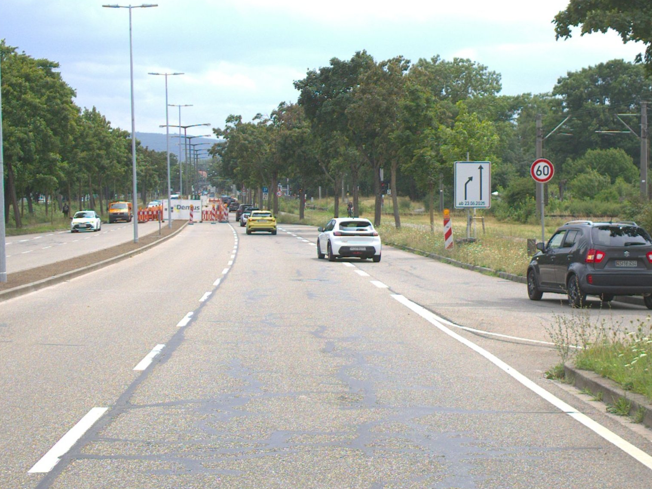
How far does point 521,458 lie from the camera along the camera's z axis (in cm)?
940

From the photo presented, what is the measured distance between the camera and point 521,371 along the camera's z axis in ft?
48.2

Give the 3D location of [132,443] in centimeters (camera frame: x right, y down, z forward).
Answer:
(-129, 132, 979)

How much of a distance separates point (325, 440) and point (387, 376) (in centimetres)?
414

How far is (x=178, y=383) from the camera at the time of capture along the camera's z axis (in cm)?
1350

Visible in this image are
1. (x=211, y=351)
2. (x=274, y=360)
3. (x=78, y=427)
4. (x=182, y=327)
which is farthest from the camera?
(x=182, y=327)

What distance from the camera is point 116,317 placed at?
21.9 m

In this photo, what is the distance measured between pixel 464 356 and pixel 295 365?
213 cm

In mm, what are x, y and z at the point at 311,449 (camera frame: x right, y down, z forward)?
(-96, 1337, 9653)

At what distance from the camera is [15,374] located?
1408 centimetres

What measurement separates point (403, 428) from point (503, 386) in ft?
9.49

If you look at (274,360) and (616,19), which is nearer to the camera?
(274,360)

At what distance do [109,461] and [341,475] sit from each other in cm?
149

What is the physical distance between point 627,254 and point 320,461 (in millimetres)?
17384

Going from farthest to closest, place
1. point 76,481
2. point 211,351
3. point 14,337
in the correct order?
point 14,337 > point 211,351 > point 76,481

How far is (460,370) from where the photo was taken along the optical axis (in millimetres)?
14706

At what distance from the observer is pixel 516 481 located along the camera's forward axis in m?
8.59

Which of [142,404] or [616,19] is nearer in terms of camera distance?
[142,404]

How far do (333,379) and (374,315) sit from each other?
9168 mm

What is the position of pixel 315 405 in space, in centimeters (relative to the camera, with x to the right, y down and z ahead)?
(-9, 131, 1206)

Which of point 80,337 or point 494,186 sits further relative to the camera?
point 494,186

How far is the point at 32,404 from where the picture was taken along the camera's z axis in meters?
11.9

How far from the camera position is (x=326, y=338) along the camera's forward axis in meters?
18.5
